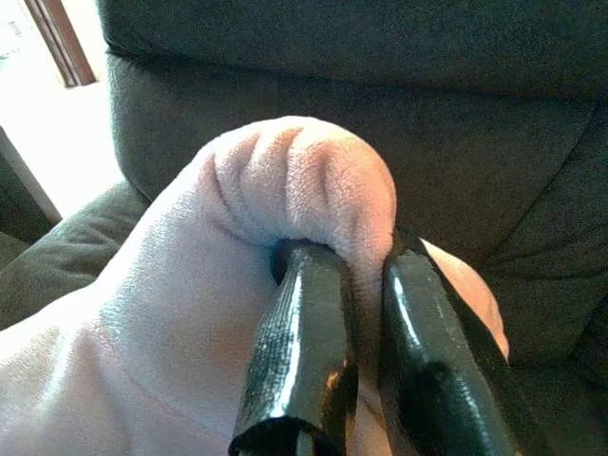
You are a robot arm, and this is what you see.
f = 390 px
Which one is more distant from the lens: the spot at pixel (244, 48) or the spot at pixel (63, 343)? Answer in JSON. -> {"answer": "spot at pixel (244, 48)"}
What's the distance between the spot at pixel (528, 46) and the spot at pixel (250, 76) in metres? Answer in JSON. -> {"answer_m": 0.269}
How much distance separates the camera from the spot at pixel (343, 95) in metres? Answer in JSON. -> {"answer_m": 0.403}
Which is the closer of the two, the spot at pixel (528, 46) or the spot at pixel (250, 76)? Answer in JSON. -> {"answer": "spot at pixel (528, 46)"}
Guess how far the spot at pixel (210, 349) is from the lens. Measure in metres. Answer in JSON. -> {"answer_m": 0.099}
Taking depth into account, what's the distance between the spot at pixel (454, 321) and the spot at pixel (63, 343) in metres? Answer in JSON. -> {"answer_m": 0.105}
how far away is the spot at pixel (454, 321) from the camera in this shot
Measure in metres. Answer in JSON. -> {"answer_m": 0.060}
